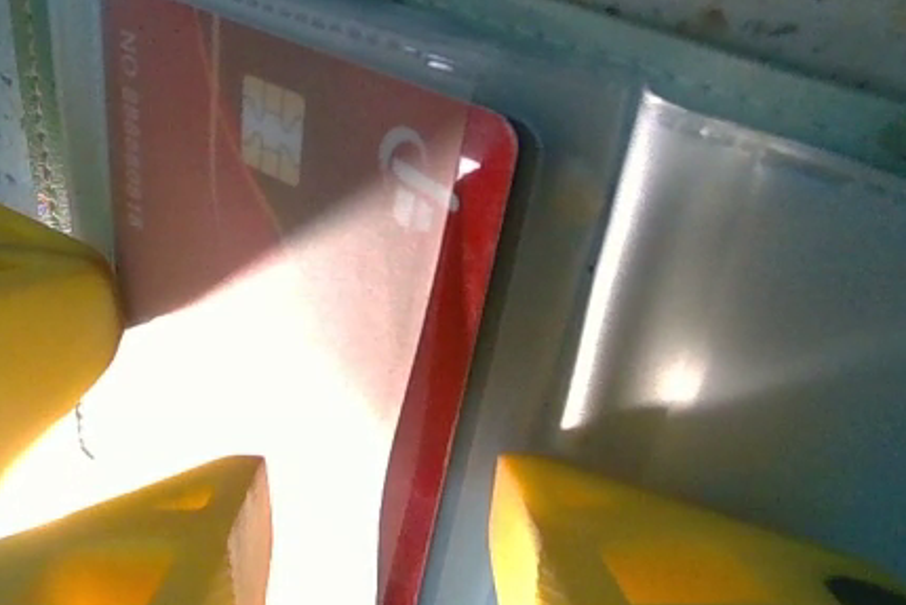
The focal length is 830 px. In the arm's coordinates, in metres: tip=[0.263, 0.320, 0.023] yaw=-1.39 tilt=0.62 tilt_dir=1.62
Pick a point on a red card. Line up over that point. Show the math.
Red card: at (262, 224)
Where the gripper would land: (412, 464)
Error right in the image ~ -0.020 m
Error up in the image ~ 0.026 m
Image right, in the arm's axes = (cos(yaw), sin(yaw)) = (cos(-1.39), sin(-1.39)) = (0.180, -0.984)
Image up, in the arm's axes = (-sin(yaw), cos(yaw)) = (0.984, 0.180)
Move = error right * image right + error up * image up = -0.020 * (0.180, -0.984) + 0.026 * (0.984, 0.180) = (0.022, 0.024) m
Goal = tip + move = (0.263, 0.320) + (0.022, 0.024) = (0.285, 0.344) m
Distance to move = sqrt(0.022**2 + 0.024**2) = 0.033 m
Lined up before the move (within 0.02 m)? 0.033 >= 0.02, so no
